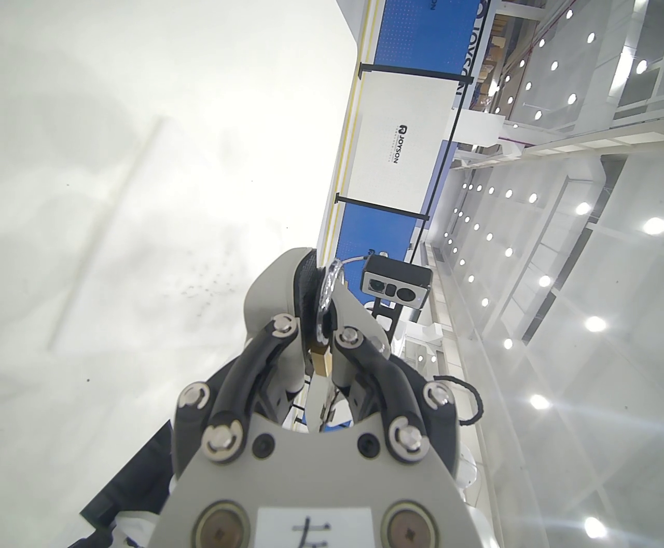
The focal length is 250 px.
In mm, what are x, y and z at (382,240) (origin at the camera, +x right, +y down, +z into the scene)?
(795, -458, 3291)

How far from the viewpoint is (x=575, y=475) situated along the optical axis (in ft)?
11.336

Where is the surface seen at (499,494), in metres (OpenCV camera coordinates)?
(3.647, 4.546, 4.692)

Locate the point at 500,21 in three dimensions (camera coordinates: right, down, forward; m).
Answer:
(4.408, -6.255, 5.432)

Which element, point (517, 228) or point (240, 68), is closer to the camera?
point (240, 68)

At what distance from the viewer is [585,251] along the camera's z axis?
3.945m

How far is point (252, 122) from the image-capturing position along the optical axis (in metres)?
0.293

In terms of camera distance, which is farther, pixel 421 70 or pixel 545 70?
pixel 545 70

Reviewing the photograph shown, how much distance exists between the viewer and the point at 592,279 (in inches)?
149.26

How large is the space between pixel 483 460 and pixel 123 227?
761.9cm

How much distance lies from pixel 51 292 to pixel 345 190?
3334mm

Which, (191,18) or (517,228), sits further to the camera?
(517,228)

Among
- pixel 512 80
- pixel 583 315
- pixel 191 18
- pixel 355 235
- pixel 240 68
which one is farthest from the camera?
pixel 512 80

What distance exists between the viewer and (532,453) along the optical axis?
168.57 inches

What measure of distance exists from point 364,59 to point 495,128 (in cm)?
373.1

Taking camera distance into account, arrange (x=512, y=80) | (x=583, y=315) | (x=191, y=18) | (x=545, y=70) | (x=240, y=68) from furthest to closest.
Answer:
(x=512, y=80), (x=545, y=70), (x=583, y=315), (x=240, y=68), (x=191, y=18)

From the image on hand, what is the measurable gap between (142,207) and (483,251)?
7664 mm

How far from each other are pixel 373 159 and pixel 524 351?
497.4 centimetres

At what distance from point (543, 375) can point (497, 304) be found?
1791mm

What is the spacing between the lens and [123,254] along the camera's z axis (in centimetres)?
19.5

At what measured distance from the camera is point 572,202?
4.304 meters

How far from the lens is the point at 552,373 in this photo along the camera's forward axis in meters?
4.217

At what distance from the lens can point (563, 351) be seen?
4100 millimetres
